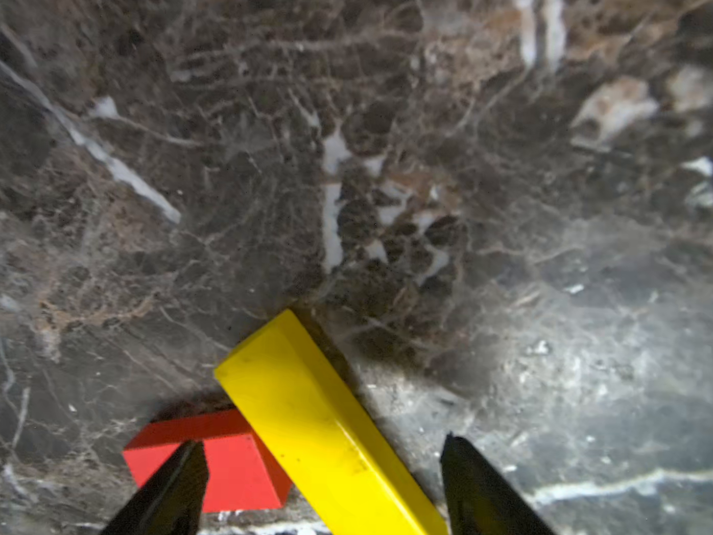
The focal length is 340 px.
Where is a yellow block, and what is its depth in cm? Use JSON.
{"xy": [281, 380], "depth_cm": 10.2}
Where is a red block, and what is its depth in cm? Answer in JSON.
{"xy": [250, 483], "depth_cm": 11.6}
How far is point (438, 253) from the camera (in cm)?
9.5
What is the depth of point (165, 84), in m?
0.105
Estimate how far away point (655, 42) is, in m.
0.072
